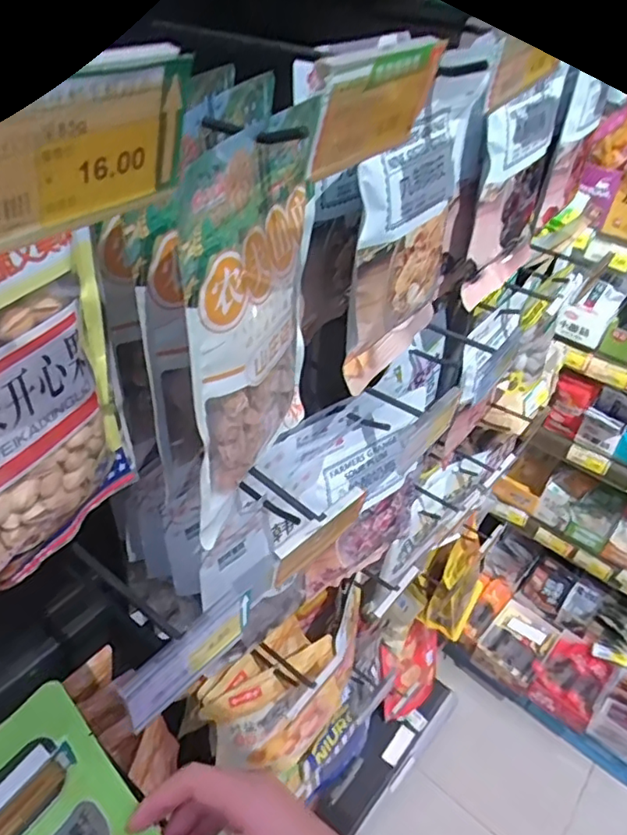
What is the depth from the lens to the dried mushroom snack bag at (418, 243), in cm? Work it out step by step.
Edge pixels: (441, 68), (365, 387)
Actual span across the view ≈ 24.7 cm
Apparent span = sqrt((441 - 365)^2 + (387 - 68)^2) = 328 px
Focal length ≈ 610 px
Distance from the camera = focal length * actual span / apparent span = 610 * 24.7 / 328 = 45.9 cm
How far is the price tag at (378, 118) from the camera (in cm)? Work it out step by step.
Edge pixels: (444, 42), (314, 181)
Actual span across the view ≈ 7.8 cm
Apparent span = sqrt((444 - 314)^2 + (181 - 42)^2) = 190 px
Distance from the camera = focal length * actual span / apparent span = 610 * 7.8 / 190 = 25.0 cm
